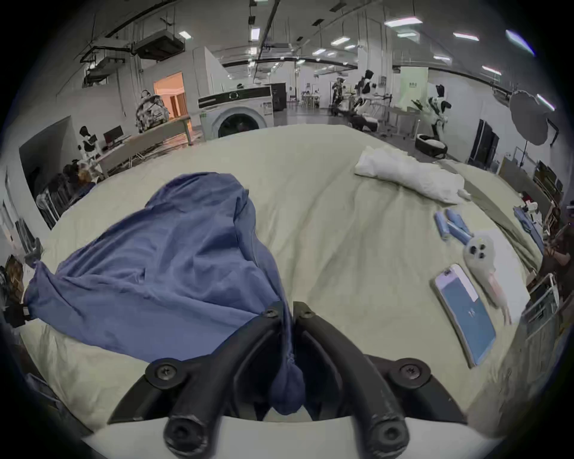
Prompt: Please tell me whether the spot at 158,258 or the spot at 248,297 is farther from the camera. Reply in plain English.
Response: I think the spot at 158,258.

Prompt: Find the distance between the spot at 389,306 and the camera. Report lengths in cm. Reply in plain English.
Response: Close to 16.1 centimeters.

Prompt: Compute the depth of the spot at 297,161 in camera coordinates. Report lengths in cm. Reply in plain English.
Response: 43.2 centimeters, roughly.

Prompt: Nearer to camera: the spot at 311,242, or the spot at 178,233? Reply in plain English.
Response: The closer one is the spot at 311,242.

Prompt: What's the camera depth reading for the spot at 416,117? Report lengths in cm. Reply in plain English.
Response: Roughly 270.3 centimeters from the viewpoint.

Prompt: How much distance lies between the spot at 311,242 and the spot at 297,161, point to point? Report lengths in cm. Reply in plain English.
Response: ~27.9 centimeters

